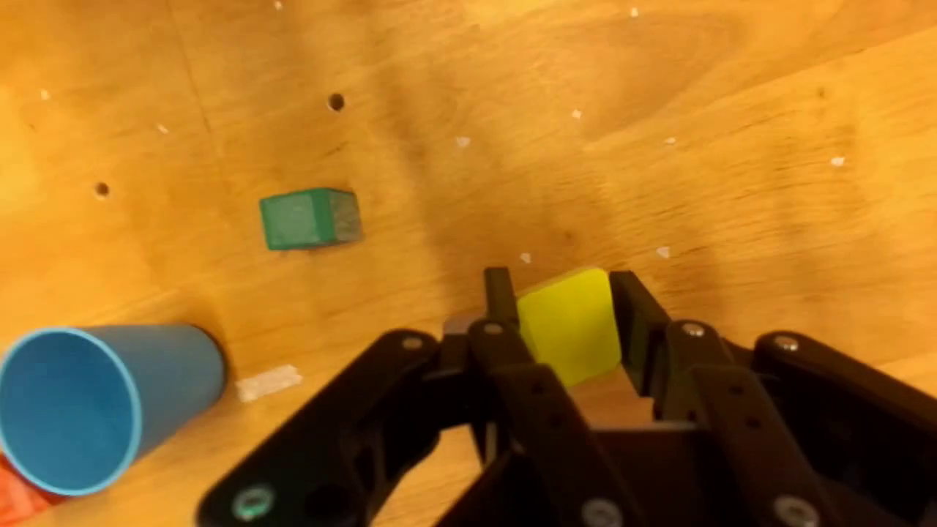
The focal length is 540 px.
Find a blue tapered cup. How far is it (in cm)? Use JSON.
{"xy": [173, 381], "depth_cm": 27.0}
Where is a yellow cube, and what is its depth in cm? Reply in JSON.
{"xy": [575, 330], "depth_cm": 16.1}
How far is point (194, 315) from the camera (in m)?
0.326
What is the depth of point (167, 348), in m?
0.279
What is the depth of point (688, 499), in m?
0.080
